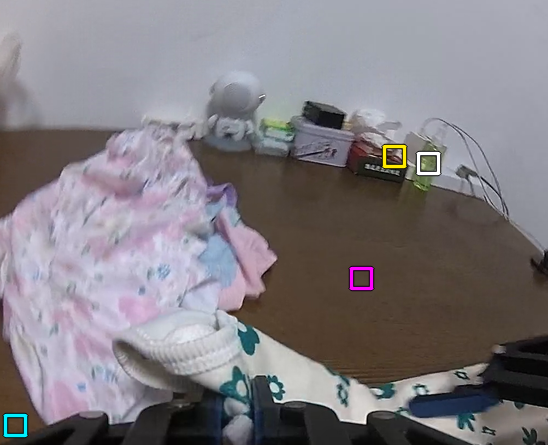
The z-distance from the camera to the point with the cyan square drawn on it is 0.17m.
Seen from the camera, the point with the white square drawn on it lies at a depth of 0.72m.
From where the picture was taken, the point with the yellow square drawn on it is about 0.74m away.
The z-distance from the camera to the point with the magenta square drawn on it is 0.39m.
